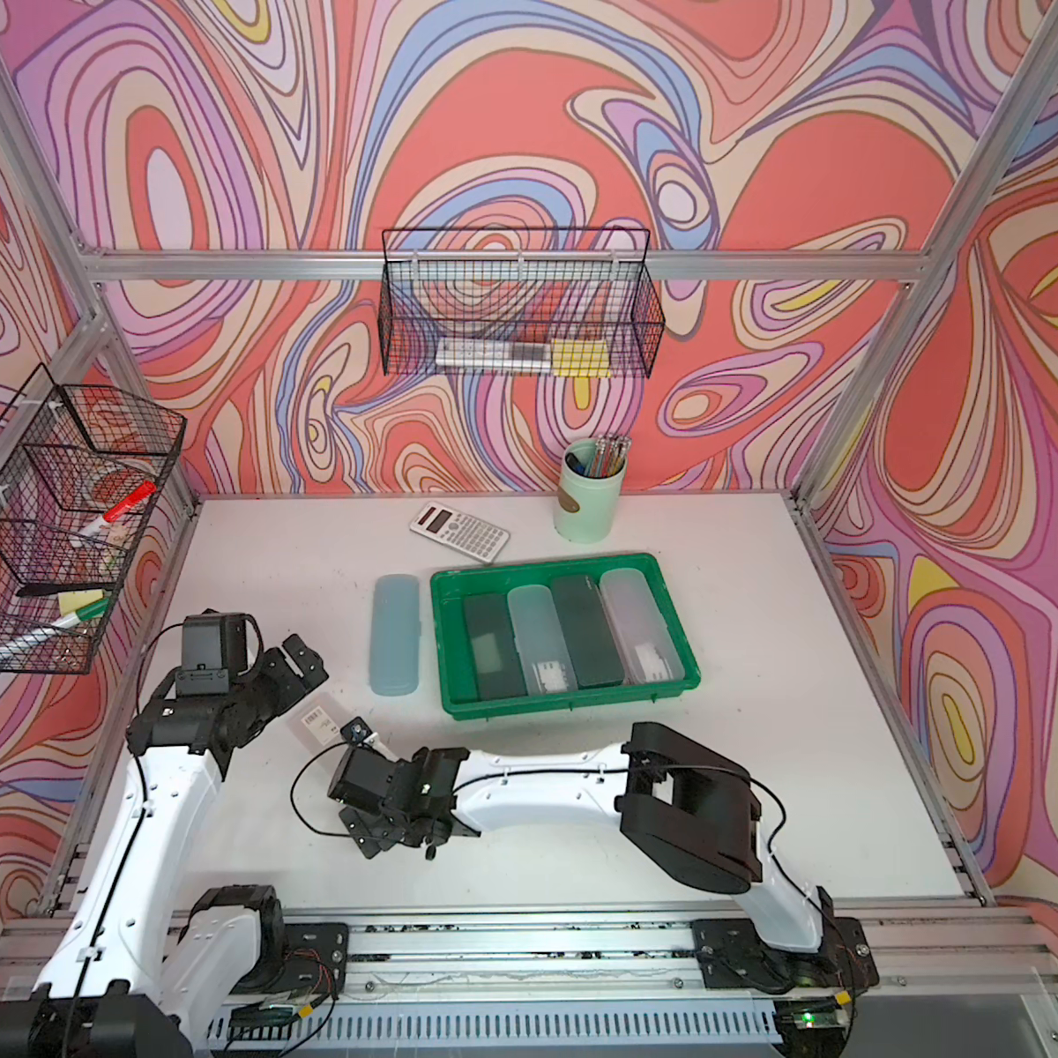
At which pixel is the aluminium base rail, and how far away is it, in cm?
(480, 990), 73.4 cm
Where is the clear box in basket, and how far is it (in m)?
(459, 354), 0.832 m
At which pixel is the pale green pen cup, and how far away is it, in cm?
(587, 509), 109.9 cm
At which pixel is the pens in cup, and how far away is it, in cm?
(609, 452), 106.2 cm
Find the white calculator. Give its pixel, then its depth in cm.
(478, 539), 115.0 cm
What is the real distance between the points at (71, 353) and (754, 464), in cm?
114.6
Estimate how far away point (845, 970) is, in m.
0.734
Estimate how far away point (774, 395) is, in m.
1.115
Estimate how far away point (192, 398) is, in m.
1.101
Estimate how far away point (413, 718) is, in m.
0.933
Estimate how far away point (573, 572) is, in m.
1.055
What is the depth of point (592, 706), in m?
0.944
